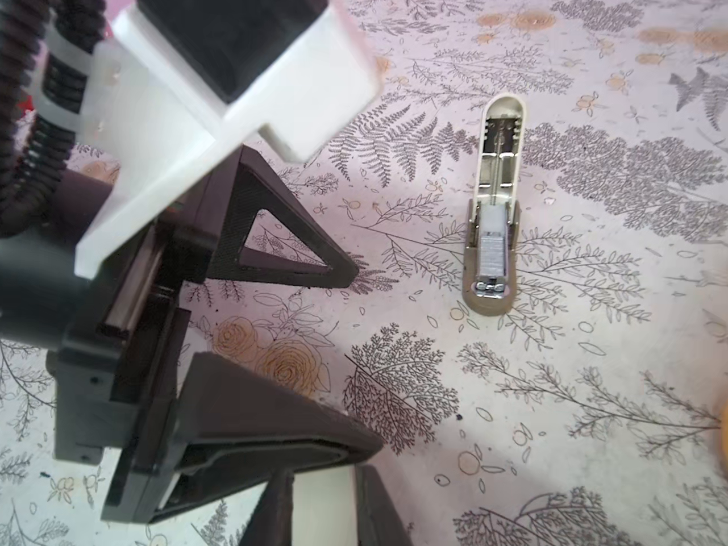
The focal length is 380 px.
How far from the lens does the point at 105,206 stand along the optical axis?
9.5 cm

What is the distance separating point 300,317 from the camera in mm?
228

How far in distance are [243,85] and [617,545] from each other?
0.196m

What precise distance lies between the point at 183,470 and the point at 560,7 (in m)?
0.508

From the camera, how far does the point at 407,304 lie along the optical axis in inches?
8.95

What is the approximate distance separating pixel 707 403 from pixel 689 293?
57 mm

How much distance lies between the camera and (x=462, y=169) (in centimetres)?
29.0

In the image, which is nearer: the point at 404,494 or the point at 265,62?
the point at 265,62

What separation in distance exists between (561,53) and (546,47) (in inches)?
0.65

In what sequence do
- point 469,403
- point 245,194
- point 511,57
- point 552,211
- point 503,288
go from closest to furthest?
1. point 245,194
2. point 469,403
3. point 503,288
4. point 552,211
5. point 511,57

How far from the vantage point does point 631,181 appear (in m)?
0.265

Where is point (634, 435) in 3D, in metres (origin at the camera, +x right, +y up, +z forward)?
(0.115, -0.065, 0.178)

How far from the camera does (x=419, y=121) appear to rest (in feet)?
1.087

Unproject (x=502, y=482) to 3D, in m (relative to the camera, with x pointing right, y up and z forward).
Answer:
(0.058, -0.084, 0.171)

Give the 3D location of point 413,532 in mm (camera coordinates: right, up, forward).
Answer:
(19, -101, 162)

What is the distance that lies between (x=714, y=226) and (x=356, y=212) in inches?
8.11

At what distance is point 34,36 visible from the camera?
6.6cm

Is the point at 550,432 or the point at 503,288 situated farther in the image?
the point at 503,288

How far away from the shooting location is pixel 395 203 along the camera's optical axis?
277mm

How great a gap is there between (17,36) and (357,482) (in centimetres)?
10.7

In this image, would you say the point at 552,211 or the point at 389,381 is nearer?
the point at 389,381

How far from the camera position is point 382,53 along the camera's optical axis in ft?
1.347

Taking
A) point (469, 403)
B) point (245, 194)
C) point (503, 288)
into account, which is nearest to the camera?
point (245, 194)
